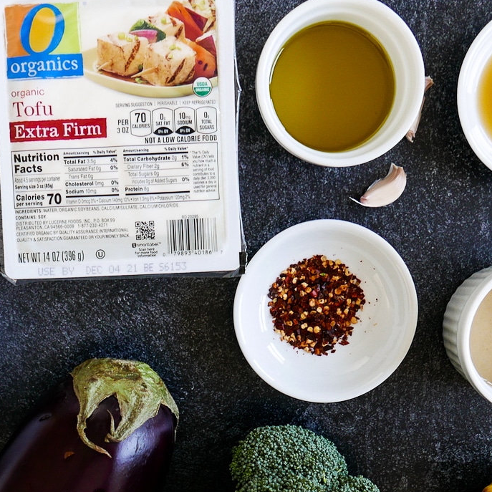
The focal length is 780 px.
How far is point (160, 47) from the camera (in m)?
0.339
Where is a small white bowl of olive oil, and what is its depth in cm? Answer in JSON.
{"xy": [339, 80], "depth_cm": 37.6}
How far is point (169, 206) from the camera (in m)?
0.345
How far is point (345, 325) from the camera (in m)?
0.392
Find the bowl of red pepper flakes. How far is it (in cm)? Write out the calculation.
Position in the image: (325, 310)
Edges: (255, 370), (396, 252)
Size in pixels = √((396 − 255)² + (370 − 252)²) = 184 px
Actual size ≈ 9.3 cm
Distance = focal length × actual size ÷ size in pixels = 780 × 9.3 ÷ 184 = 39.4 cm
